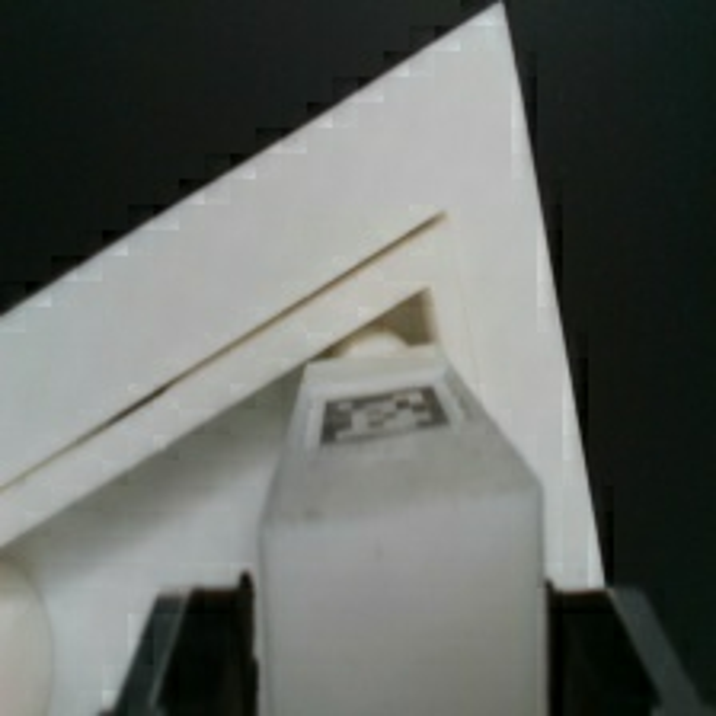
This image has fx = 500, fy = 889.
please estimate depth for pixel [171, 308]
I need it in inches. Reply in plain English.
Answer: Roughly 4.4 inches from the viewpoint.
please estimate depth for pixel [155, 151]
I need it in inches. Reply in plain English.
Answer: Roughly 5.4 inches from the viewpoint.
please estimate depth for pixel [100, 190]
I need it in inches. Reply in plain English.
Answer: Roughly 5.4 inches from the viewpoint.
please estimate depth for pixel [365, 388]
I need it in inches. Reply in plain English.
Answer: Roughly 3.5 inches from the viewpoint.
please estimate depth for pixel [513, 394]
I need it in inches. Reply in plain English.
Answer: Roughly 4.6 inches from the viewpoint.
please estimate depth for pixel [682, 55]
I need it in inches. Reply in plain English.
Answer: Roughly 5.5 inches from the viewpoint.
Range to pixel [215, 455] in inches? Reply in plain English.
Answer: That's 5.5 inches.
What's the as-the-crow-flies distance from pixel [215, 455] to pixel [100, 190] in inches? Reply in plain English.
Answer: Just about 2.0 inches.
